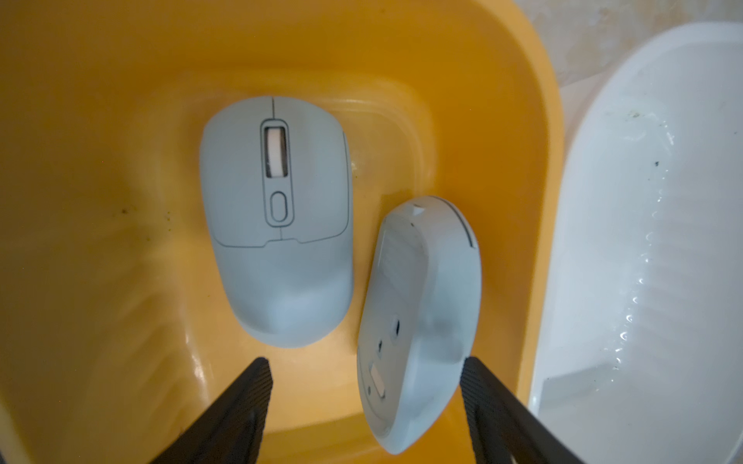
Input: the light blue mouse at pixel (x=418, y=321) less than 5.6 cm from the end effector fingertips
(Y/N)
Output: Y.
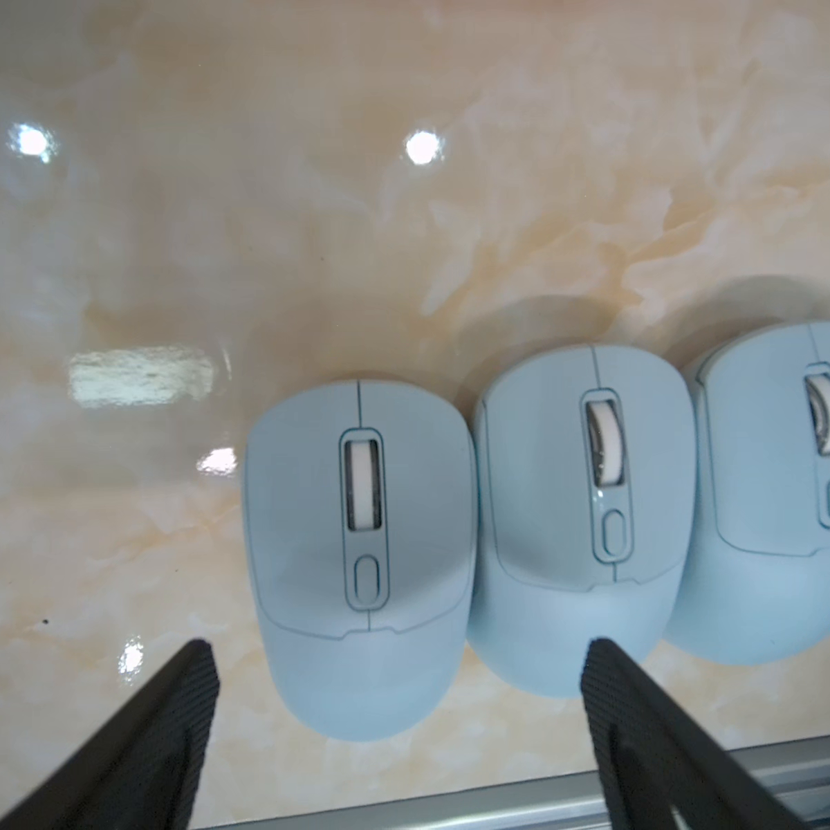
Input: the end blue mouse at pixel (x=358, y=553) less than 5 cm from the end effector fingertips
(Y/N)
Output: Y.
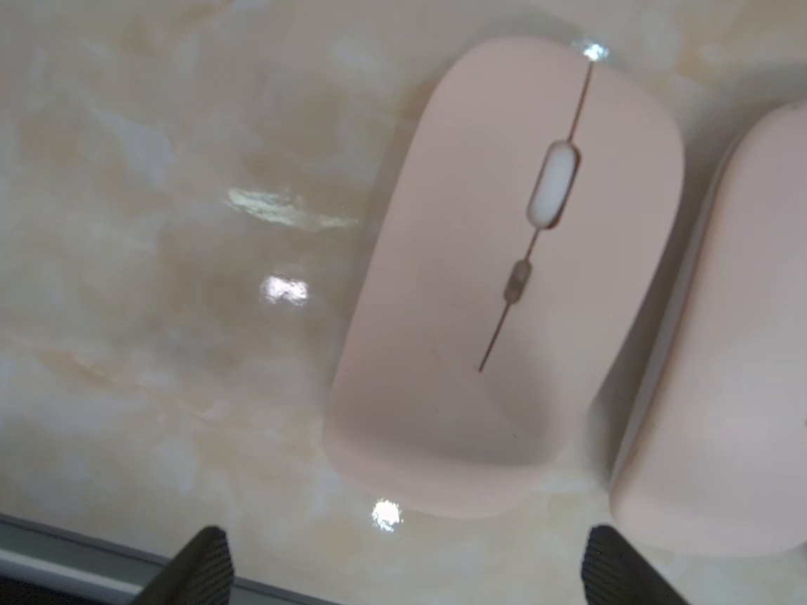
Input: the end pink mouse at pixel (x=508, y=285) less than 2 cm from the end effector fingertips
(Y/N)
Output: N.
